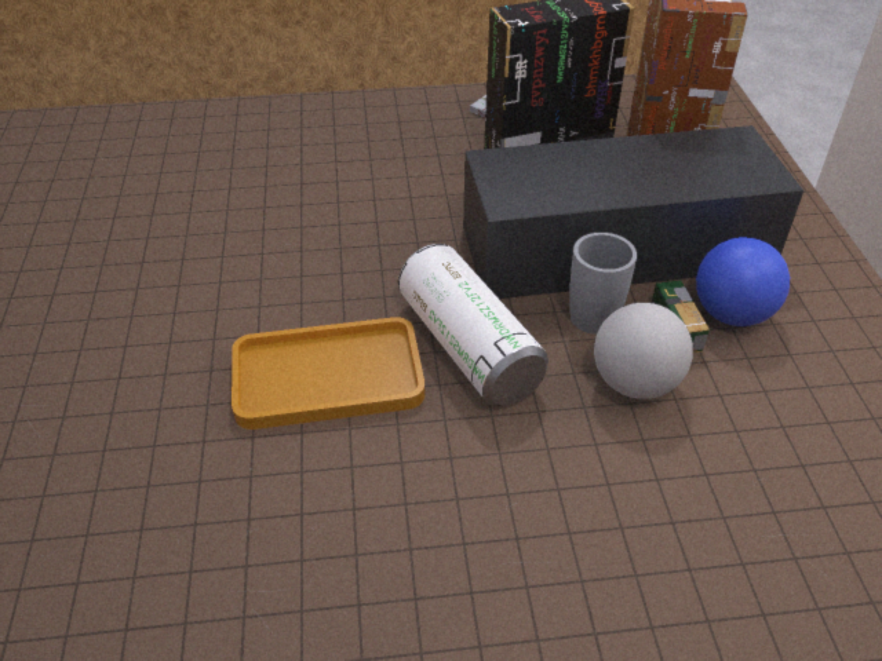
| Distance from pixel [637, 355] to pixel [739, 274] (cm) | 11.5 |
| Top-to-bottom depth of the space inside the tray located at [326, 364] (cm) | 0.8 |
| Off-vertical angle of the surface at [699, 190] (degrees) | 90 |
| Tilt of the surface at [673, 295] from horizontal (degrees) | 1 |
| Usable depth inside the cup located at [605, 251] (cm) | 6.4 |
